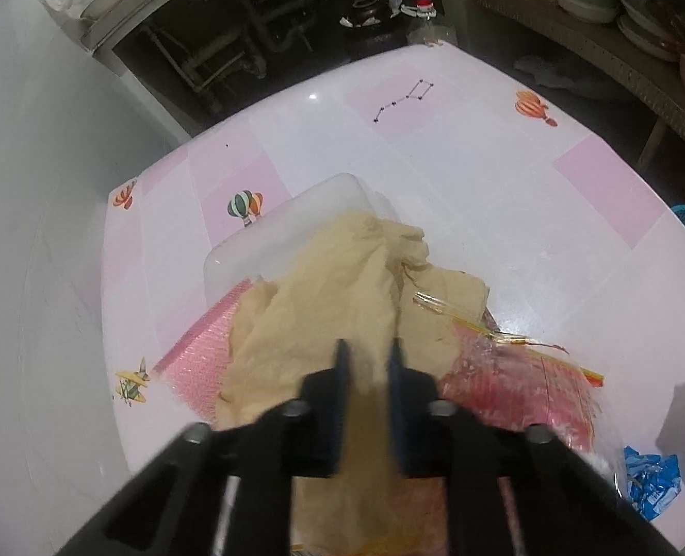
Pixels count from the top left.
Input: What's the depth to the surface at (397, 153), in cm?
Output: about 26.0 centimeters
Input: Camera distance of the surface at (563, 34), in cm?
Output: about 42.3 centimeters
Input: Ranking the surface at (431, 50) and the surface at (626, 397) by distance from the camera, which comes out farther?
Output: the surface at (431, 50)
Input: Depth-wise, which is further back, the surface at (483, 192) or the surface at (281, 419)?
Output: the surface at (483, 192)
